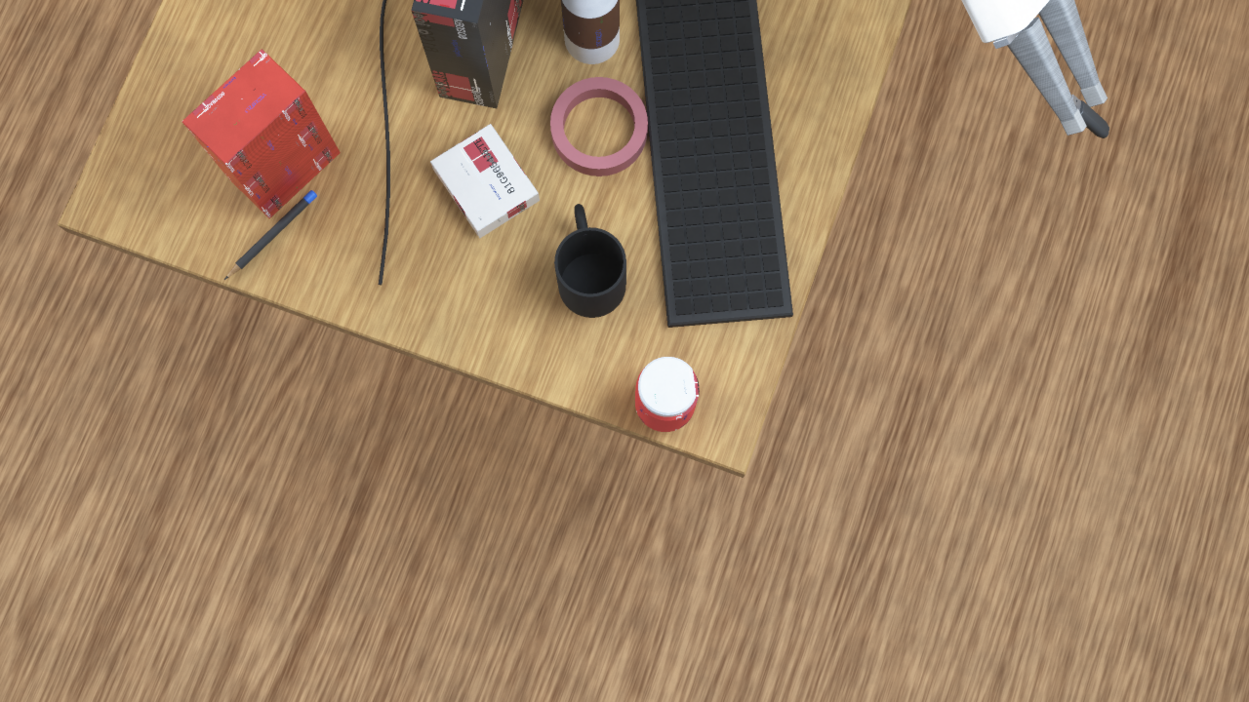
How far is the plug near <1092, 119> from me, looking through this camera?
1. 1.2 metres
2. 0.7 metres
Answer: 1
Tell me how far into the scene the mug near <590, 269> sits, measured from the camera.
1. 2.2 metres
2. 1.0 metres
3. 3.1 metres
4. 1.5 metres
Answer: 4
From the camera, how far is the keyboard near <712, 162>?
1. 0.8 metres
2. 1.5 metres
Answer: 2
How far into the scene is point <459, 155>, counting from the camera?
1. 1.5 metres
2. 2.4 metres
Answer: 1
Please identify which of point <701, 243> and point <837, 243> is nearest the camera.
1. point <837, 243>
2. point <701, 243>
Answer: 2
checking depth order, point <330, 150> or point <41, 26> nearer the camera?
1. point <330, 150>
2. point <41, 26>
Answer: 1
How distant is the plug near <1092, 119> from the mug near <590, 269>?
1. 4.8 metres
2. 2.3 metres
3. 0.6 metres
4. 1.1 metres
Answer: 3
